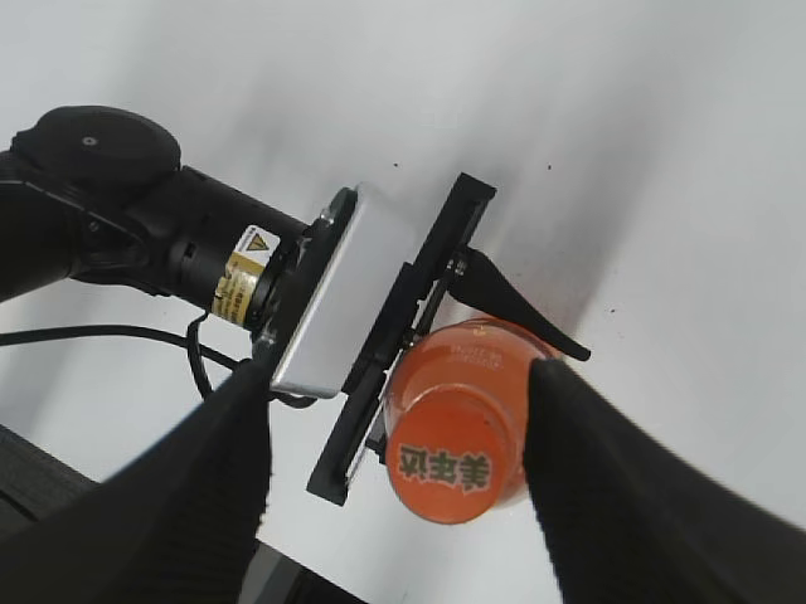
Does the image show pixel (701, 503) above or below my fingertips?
Pixel (701, 503) appears below the fingertips in the image.
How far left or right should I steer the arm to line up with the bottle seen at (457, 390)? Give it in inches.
It comes to 0.6 in to the right.
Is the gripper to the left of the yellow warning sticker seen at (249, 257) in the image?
no
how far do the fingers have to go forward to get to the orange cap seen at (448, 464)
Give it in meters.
About 0.013 m.
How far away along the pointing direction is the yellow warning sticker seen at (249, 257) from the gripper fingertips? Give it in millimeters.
Close to 140 mm.
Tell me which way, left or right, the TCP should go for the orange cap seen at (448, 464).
Right, as far as I can tell.
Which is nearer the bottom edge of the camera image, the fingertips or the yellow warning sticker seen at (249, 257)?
The fingertips are closer to the bottom edge than the yellow warning sticker seen at (249, 257).
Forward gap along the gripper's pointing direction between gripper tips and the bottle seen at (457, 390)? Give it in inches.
That'd be 1.2 in.
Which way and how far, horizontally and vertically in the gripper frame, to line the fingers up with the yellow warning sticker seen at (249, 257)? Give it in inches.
You'd move 2.4 in to the left and 1.0 in down.
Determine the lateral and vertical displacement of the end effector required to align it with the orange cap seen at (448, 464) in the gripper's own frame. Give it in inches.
In the gripper frame, pointing the fingers straight at the orange cap seen at (448, 464) calls for a shift of 0.5 in to the right and 1.0 in down.
